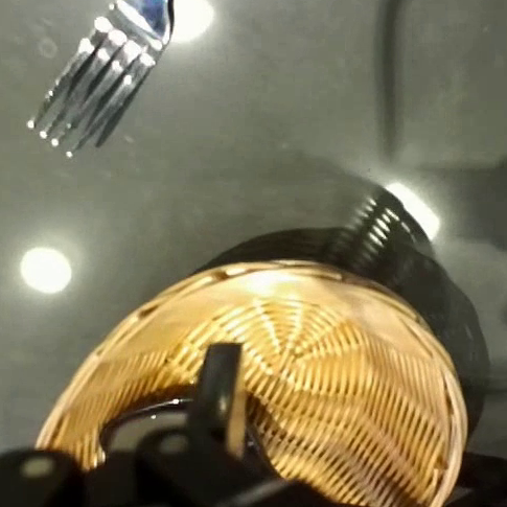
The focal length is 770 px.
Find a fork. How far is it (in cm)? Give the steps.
Location: (118, 54)
Endpoints: (107, 10), (165, 47)
Size in the image = √((165 − 107)² + (47 − 10)²) = 69 px
Actual size ≈ 2.5 cm
Depth = focal length × actual size / size in the image = 770 × 2.5 / 69 = 27.9 cm
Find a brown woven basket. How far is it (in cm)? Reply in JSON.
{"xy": [355, 405], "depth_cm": 36.0}
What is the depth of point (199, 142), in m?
0.315
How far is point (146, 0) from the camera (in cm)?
28.7
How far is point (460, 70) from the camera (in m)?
0.294
